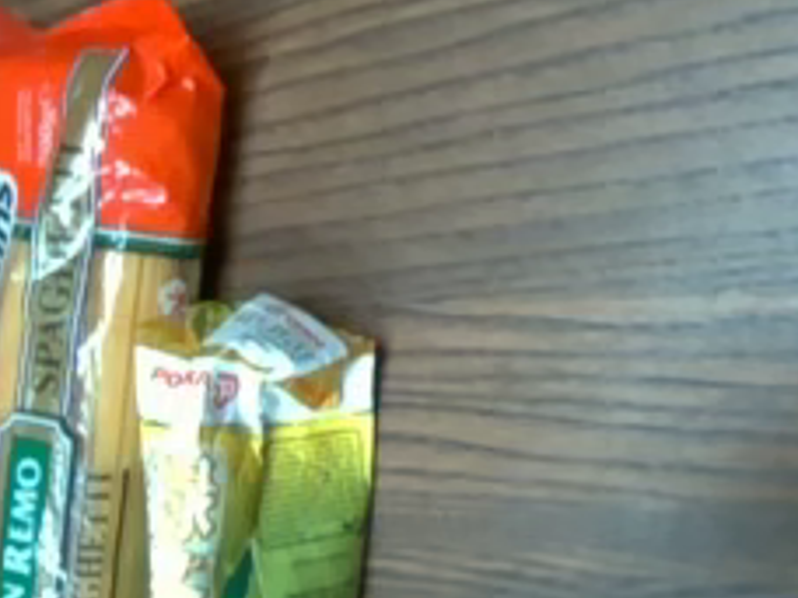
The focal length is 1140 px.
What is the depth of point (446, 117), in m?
0.314
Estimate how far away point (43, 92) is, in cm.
31.1
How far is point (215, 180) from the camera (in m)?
0.337
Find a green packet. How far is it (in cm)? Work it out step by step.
Pixel: (257, 382)
Edges: (144, 563), (357, 580)
Apparent size = √((357 - 144)² + (580 - 563)²) = 214 px
Physical size ≈ 5.8 cm
Distance from the camera = focal length × physical size / apparent size = 1140 × 5.8 / 214 = 30.9 cm
